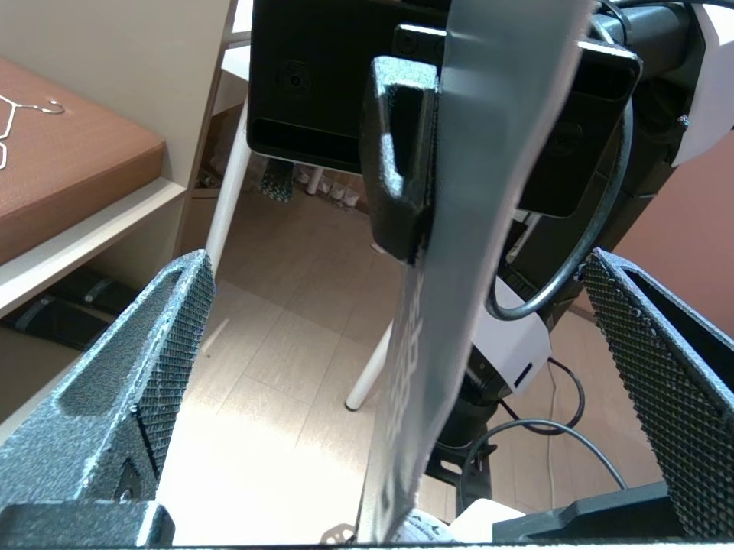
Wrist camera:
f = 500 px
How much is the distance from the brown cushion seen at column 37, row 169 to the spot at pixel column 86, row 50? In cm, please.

Approximately 33.1 centimetres

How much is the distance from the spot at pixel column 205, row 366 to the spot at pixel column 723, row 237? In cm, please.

Approximately 194.8 centimetres

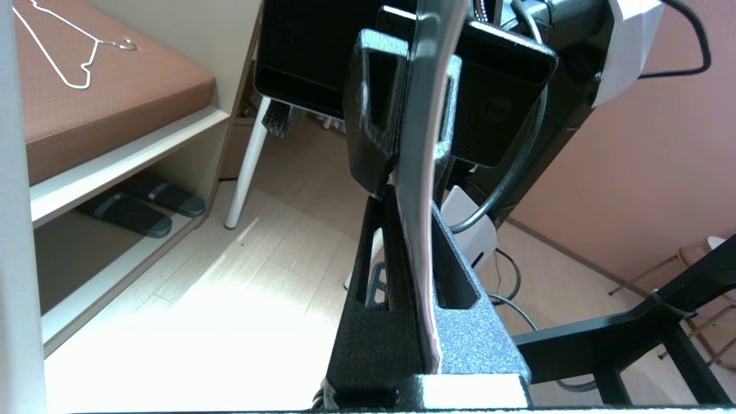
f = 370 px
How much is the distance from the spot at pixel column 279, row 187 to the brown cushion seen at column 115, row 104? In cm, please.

Approximately 87.2 centimetres

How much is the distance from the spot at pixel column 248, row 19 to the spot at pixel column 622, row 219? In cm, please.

Approximately 212.4 centimetres

